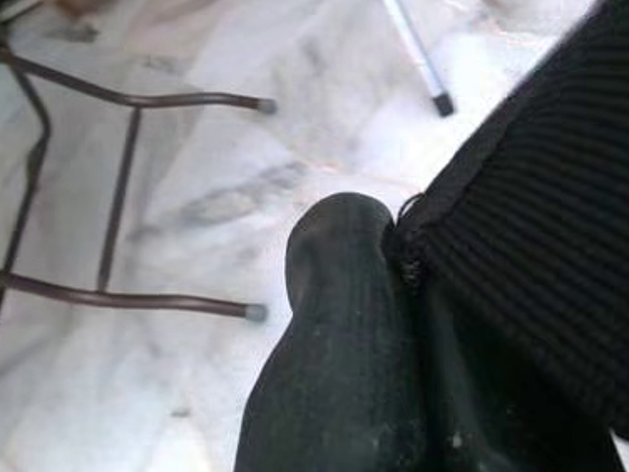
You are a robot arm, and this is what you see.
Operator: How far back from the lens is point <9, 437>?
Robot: About 1128 millimetres.
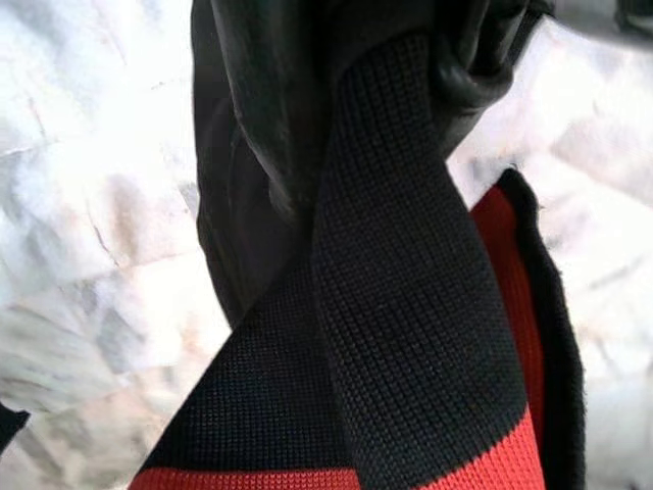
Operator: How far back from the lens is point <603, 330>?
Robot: About 967 millimetres.
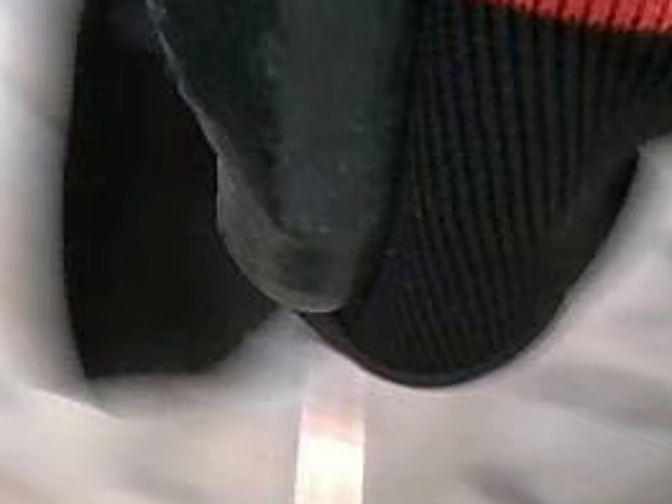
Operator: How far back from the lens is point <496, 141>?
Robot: About 68 millimetres.
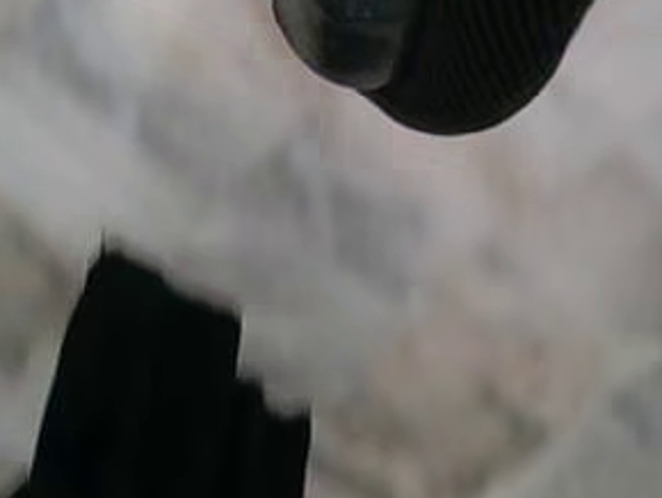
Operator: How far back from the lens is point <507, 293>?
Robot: About 1083 millimetres.
